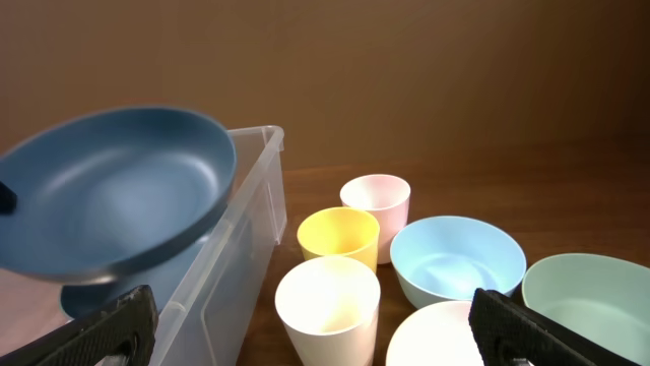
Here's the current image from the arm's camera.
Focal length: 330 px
Aiming the tool tip at the container near x=219, y=306 without moving forward requires 3 in left and 4 in down.
The remaining forward travel before the fingers are even with the container near x=219, y=306 is 4 in.
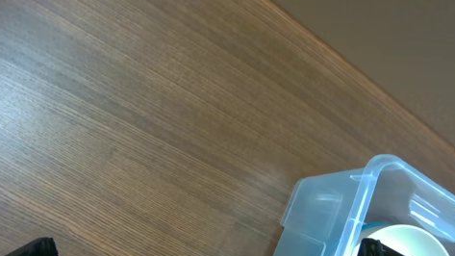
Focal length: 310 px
The remaining forward travel before the fingers are even with the container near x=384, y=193 is 8 in.
